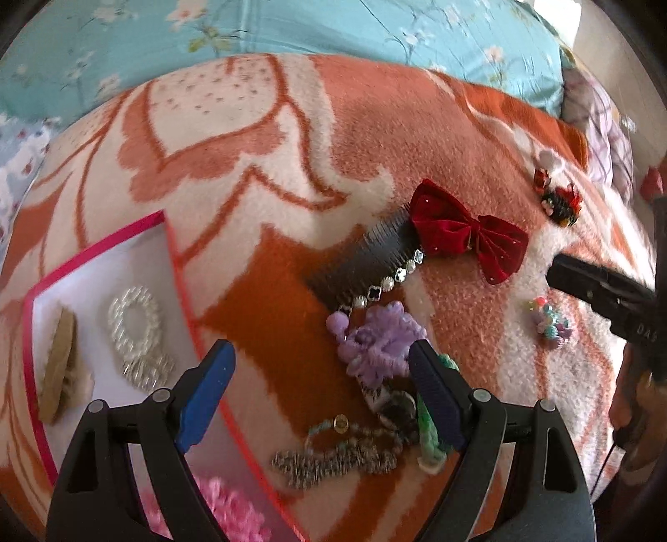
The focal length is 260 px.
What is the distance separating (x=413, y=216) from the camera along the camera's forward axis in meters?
0.220

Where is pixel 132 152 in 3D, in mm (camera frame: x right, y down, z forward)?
(-245, -157, 240)

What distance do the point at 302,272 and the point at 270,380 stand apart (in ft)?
0.299

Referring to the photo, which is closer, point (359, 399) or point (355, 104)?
point (359, 399)

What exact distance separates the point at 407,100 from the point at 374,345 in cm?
36.1

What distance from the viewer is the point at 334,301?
200mm

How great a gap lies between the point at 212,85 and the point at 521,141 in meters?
0.511

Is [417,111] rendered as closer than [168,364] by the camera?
No

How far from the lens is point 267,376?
16.9cm

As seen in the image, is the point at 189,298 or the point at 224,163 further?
the point at 224,163

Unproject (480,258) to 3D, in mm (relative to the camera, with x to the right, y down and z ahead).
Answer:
(142, -14, 197)

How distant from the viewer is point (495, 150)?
0.912ft

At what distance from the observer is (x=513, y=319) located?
0.589 ft

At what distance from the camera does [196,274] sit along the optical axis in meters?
0.197

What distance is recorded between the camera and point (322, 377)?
175 mm

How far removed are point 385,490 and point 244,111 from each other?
0.422 metres

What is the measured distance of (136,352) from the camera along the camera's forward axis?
0.152 meters
